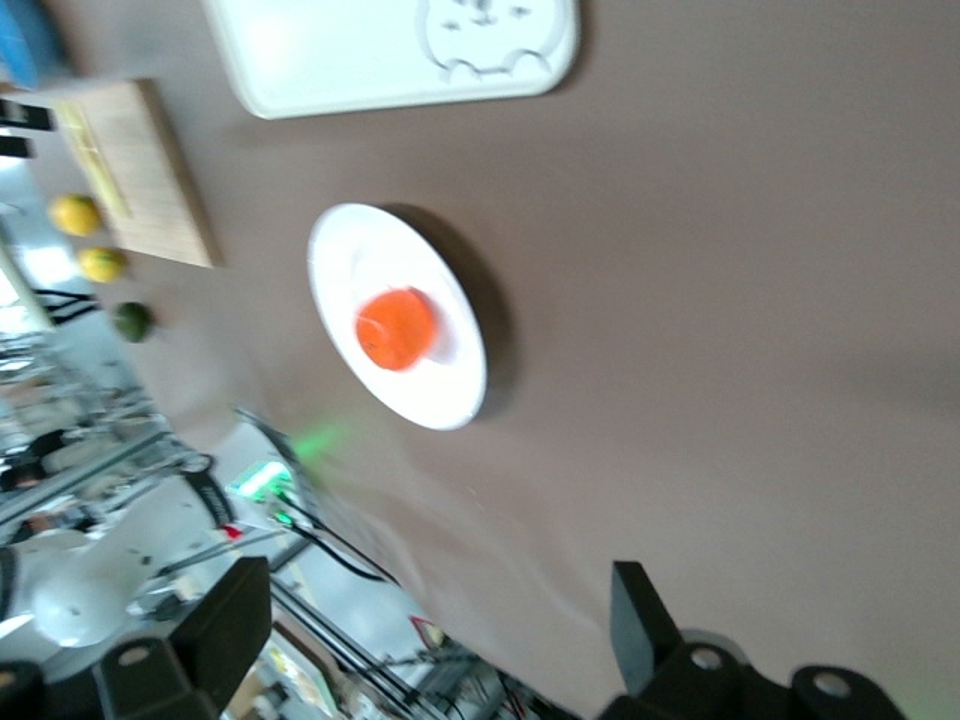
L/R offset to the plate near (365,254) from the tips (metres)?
From here, 0.094 m to the left.
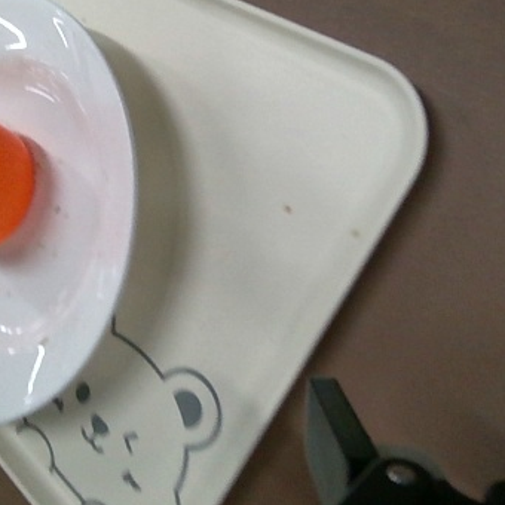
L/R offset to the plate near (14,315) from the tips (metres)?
From here, 0.077 m to the left.
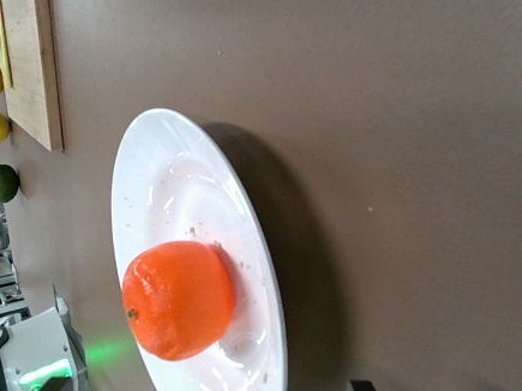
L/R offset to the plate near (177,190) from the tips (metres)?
From here, 0.033 m to the left.
